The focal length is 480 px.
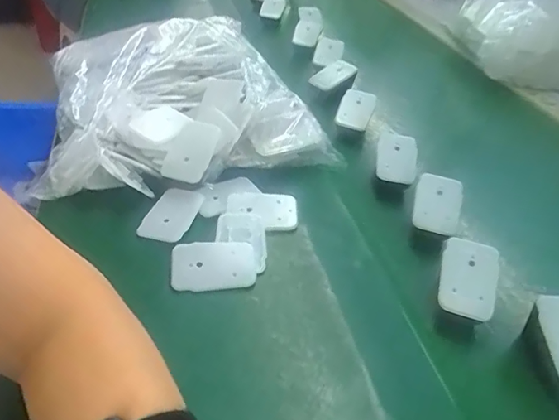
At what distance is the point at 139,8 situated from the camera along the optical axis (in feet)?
3.86

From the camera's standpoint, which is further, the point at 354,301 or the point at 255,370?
the point at 354,301

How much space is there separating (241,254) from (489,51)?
0.52 m

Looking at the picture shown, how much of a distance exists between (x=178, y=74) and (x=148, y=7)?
28.16 inches

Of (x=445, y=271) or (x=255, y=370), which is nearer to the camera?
(x=255, y=370)

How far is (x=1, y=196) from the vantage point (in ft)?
0.83

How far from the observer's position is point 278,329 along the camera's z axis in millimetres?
363

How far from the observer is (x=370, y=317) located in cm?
46.3

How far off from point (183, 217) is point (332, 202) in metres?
0.15

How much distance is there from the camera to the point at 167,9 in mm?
1125

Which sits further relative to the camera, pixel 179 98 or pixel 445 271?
pixel 179 98

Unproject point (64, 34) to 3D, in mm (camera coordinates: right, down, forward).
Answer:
(-664, -543, 1471)

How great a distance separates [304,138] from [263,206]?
3.94 inches

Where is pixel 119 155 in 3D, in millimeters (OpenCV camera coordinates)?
(-157, -53, 466)

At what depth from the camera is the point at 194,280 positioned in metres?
0.39

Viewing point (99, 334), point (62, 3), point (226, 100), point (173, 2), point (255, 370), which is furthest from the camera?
point (62, 3)

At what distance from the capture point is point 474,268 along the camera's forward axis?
15.08 inches

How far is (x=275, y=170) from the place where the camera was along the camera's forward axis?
0.50 m

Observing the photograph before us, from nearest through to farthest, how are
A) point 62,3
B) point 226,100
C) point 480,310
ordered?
point 480,310 < point 226,100 < point 62,3

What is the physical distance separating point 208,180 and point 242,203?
0.141ft

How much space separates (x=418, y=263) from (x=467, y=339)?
0.246ft

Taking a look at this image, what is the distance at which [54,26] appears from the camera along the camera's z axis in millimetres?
1851

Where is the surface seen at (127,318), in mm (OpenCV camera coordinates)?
(-89, 63, 279)
